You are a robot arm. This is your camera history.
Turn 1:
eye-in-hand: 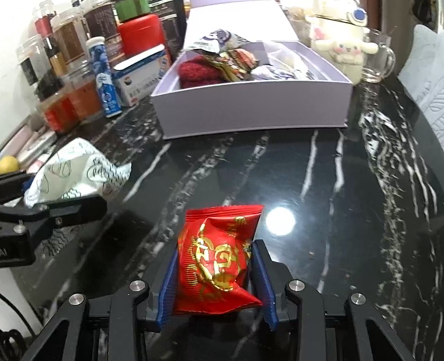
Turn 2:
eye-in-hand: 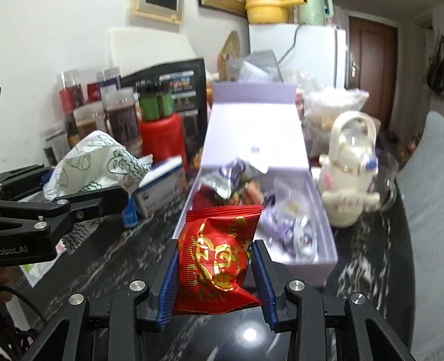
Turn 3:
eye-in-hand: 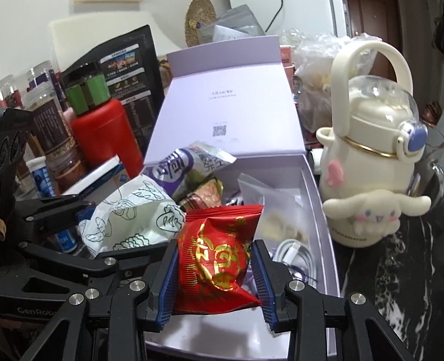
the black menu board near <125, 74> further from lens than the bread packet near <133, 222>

Yes.

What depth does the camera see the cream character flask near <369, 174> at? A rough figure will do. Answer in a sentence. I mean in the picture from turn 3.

The cream character flask near <369, 174> appears at a camera distance of 13 cm.

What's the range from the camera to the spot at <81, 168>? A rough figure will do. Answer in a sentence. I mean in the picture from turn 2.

Along the camera's viewing axis, the spot at <81, 168> is 12 cm out.

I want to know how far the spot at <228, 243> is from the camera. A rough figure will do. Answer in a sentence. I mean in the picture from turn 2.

The camera sees the spot at <228, 243> at a depth of 10 cm.

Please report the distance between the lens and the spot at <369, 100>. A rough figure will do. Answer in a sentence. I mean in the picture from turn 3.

The depth of the spot at <369, 100> is 12 cm.

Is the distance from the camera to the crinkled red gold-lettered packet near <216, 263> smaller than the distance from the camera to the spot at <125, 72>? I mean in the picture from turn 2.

Yes.

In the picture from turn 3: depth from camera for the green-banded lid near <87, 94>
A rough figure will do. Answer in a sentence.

From where the picture was taken, the green-banded lid near <87, 94> is about 26 cm away.

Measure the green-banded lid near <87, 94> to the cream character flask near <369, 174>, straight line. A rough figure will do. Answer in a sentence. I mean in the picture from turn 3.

The distance from the green-banded lid near <87, 94> to the cream character flask near <369, 174> is 37 cm.

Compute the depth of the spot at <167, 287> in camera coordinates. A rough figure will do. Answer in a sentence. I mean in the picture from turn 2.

Relative to the camera, the spot at <167, 287> sits at a depth of 8 cm.

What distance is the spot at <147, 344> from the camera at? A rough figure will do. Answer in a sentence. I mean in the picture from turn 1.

The camera sees the spot at <147, 344> at a depth of 10 cm.

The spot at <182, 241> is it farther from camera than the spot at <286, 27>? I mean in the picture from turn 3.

No.

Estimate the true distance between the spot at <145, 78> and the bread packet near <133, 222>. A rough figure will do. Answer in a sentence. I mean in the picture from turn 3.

The direct distance between the spot at <145, 78> and the bread packet near <133, 222> works out to 33 cm.

